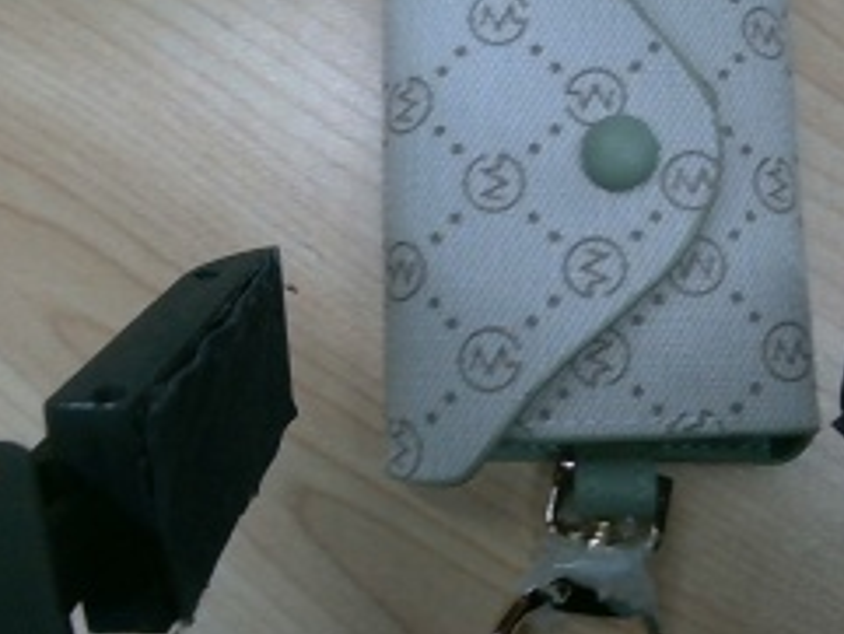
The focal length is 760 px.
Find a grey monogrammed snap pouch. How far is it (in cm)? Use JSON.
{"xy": [600, 295], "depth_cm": 10.1}
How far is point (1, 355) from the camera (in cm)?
12.4
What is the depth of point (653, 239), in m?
0.102
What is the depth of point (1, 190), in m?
0.128
